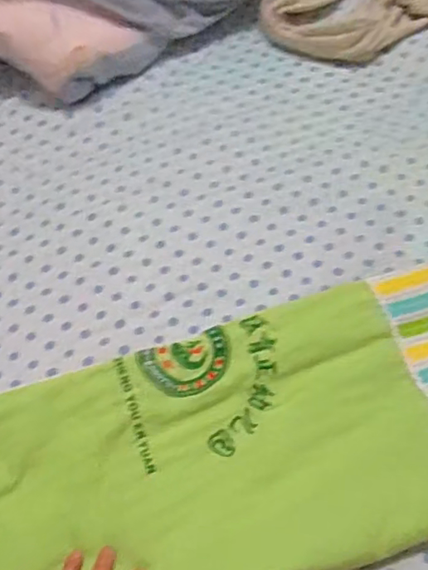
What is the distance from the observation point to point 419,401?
52.0 cm

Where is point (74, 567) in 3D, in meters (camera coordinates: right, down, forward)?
(-0.117, 0.236, 0.458)

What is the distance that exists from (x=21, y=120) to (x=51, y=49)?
0.11 m

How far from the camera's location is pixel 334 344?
0.55 meters

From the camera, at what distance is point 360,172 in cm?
73.0

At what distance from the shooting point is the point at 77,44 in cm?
74.9

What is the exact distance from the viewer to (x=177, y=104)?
803 mm

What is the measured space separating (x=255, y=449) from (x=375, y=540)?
124mm

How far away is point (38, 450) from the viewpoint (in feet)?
1.64

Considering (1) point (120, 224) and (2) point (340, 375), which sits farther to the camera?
(1) point (120, 224)

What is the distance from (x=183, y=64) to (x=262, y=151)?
0.20 m

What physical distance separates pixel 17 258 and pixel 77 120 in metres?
0.23

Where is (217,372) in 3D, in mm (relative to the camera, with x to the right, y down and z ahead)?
(3, 83, 536)

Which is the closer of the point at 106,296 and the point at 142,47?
the point at 106,296

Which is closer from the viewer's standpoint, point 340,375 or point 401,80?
point 340,375

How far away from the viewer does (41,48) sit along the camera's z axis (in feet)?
2.39

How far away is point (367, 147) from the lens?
753mm

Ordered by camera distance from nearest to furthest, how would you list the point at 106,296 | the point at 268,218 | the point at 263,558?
1. the point at 263,558
2. the point at 106,296
3. the point at 268,218

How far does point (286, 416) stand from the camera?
52.2 centimetres

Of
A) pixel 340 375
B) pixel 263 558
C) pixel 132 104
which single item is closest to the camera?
pixel 263 558

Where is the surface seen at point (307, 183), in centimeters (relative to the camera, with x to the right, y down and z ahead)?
(10.8, -11.2, 71.9)

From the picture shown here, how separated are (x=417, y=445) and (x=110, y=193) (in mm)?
441

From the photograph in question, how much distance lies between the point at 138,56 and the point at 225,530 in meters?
0.62
